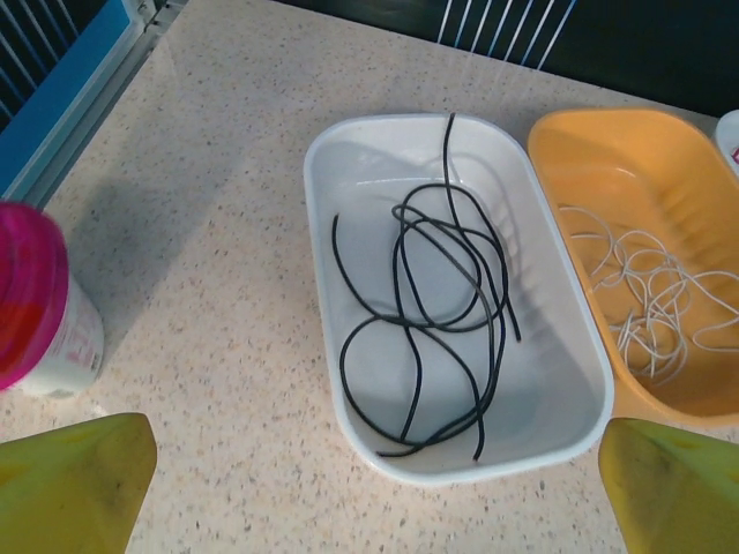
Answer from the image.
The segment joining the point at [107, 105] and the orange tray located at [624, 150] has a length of 46.9 cm.
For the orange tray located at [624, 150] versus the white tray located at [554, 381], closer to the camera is the white tray.
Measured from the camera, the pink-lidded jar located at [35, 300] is 20.4 cm away.
